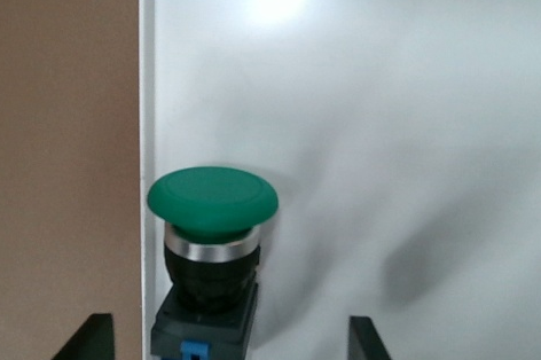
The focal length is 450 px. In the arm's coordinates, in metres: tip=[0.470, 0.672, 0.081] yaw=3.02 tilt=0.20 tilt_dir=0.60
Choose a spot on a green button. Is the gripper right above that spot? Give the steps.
Green button: pixel (211, 204)
Going straight down, the gripper lands at: (235, 330)
Error right in the image: about -0.001 m
Error up in the image: about 0.056 m
Image right, in the arm's axes = (cos(yaw), sin(yaw)) = (cos(3.02), sin(3.02)) = (-0.993, 0.121)
Image up, in the arm's axes = (-sin(yaw), cos(yaw)) = (-0.121, -0.993)
Move = error right * image right + error up * image up = -0.001 * (-0.993, 0.121) + 0.056 * (-0.121, -0.993) = (-0.006, -0.056) m
Goal = tip + move = (0.470, 0.672) + (-0.006, -0.056) = (0.464, 0.616) m
Distance to move = sqrt((-0.006)^2 + (-0.056)^2) = 0.056 m
Lined up (within 0.02 m)? 0.056 >= 0.02, so no
